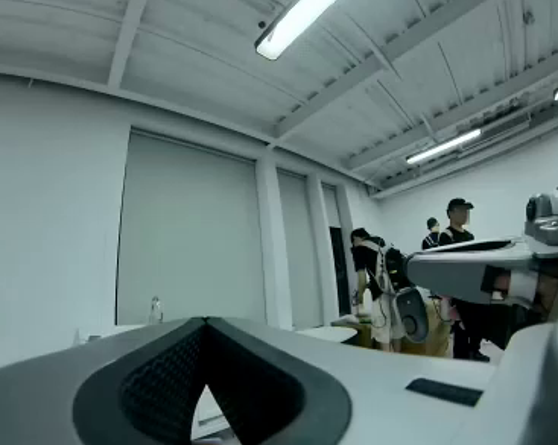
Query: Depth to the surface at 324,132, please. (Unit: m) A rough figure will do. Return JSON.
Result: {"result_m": 3.1}
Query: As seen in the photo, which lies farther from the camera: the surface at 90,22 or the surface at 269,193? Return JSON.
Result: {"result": "surface at 269,193"}
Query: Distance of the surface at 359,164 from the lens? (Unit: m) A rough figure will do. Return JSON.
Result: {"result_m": 4.0}
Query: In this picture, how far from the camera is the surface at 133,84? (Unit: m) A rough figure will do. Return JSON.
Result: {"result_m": 1.5}
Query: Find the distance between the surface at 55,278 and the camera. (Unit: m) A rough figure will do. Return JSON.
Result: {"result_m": 1.0}
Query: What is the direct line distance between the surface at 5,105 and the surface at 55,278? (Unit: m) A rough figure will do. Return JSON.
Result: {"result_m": 1.5}
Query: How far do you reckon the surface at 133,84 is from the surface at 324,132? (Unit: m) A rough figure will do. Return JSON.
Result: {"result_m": 2.5}
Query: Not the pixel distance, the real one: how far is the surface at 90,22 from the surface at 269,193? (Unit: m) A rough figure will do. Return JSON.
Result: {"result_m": 2.4}
